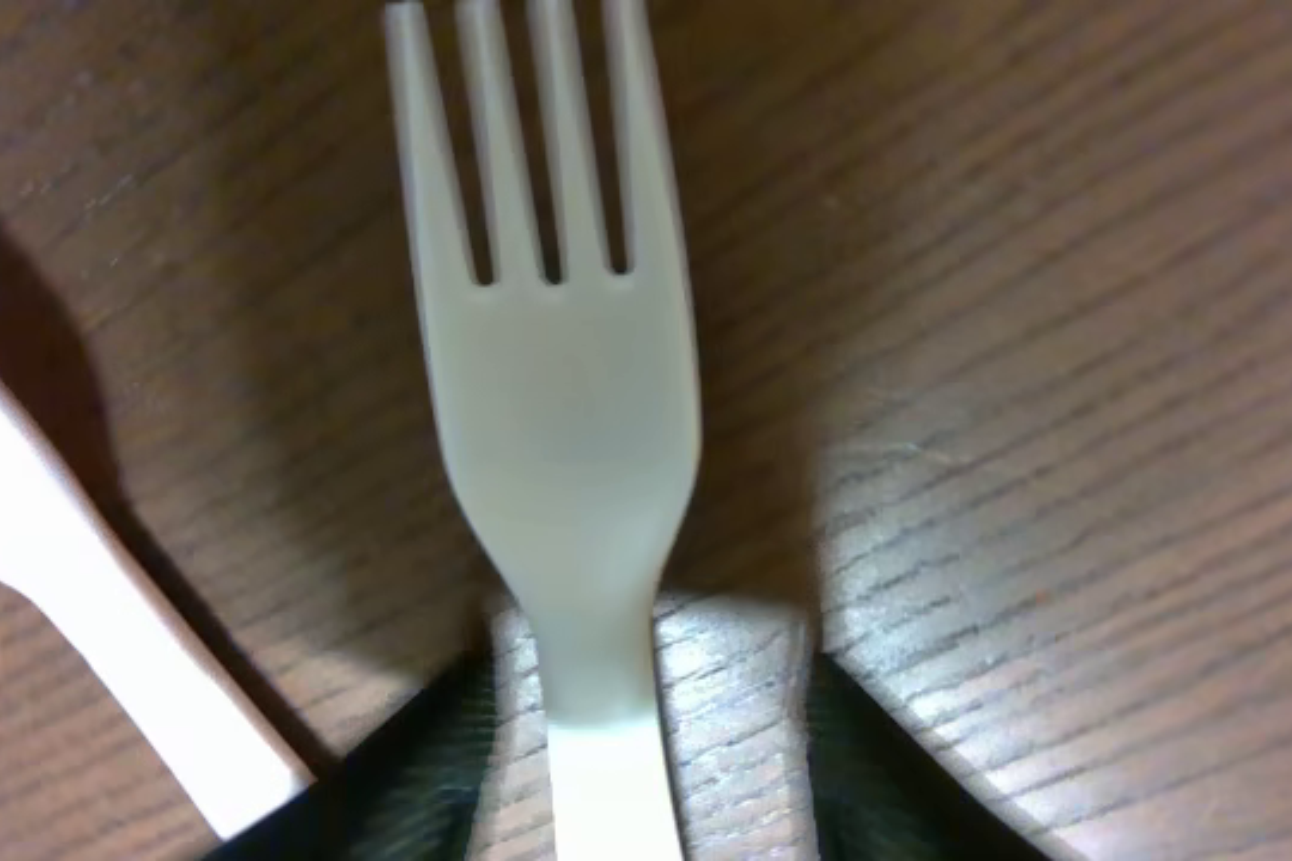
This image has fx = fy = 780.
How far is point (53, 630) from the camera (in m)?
0.094
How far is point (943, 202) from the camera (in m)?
0.073
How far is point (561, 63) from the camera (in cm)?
6.7
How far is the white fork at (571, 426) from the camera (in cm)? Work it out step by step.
True size ≈ 2.6 cm
Edges: (441, 441), (698, 413)
Apparent size = √((698 - 441)² + (441 - 413)²) = 259 px
Depth = focal length · true size / apparent size = 780 · 2.6 / 259 = 7.8 cm
